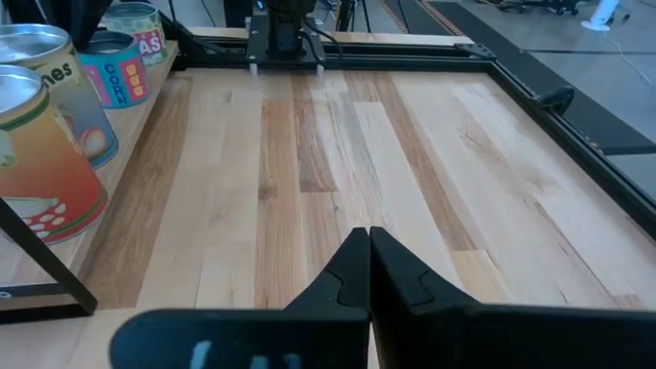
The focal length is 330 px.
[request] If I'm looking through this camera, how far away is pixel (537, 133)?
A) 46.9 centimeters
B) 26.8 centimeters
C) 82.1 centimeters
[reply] A
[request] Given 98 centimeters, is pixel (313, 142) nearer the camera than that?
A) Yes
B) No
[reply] A
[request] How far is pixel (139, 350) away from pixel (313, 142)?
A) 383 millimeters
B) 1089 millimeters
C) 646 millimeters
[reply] A
